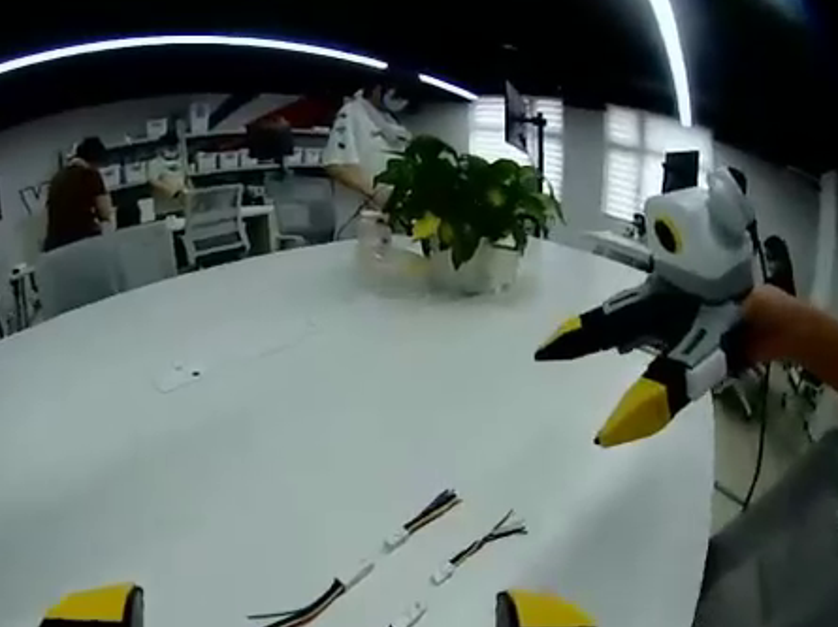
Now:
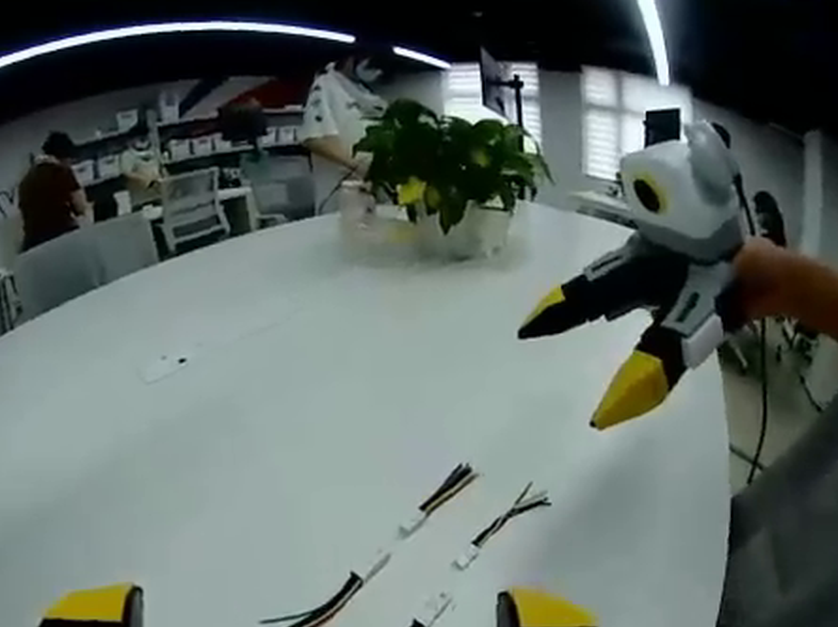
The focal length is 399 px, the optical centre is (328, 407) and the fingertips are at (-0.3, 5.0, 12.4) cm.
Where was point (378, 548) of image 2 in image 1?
[362, 558]
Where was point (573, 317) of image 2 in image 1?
[587, 345]
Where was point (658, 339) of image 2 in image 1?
[664, 369]
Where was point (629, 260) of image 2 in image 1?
[646, 297]
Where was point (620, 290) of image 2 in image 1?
[633, 325]
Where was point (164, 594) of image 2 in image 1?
[162, 589]
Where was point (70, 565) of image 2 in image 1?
[71, 560]
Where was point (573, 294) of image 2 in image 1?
[589, 324]
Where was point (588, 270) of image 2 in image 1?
[605, 303]
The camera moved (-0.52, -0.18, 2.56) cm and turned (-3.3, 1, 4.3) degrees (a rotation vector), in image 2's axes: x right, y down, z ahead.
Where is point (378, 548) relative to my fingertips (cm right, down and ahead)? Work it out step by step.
Match in image 1: (362, 558)
Lens distortion: too large to triangulate
Depth by eye ≈ 24.5 cm
Right of the camera ≈ 3.2 cm
Down from the camera ≈ 9.0 cm
Offset = (right, down, depth) - fingertips = (3.2, 9.0, 24.5) - (-0.3, 5.0, 12.4) = (3.5, 4.0, 12.1) cm
If I closed now, would that point be between the fingertips? no
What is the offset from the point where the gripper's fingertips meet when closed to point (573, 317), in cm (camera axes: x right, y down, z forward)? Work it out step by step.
Match in image 1: (587, 345)
Lens distortion: too large to triangulate
Depth by eye ≈ 23.8 cm
Right of the camera ≈ 17.3 cm
Down from the camera ≈ -6.4 cm
Offset = (right, down, depth) - fingertips = (17.3, -6.4, 23.8) - (-0.3, 5.0, 12.4) = (17.6, -11.4, 11.4) cm
If I closed now, would that point be between the fingertips? no
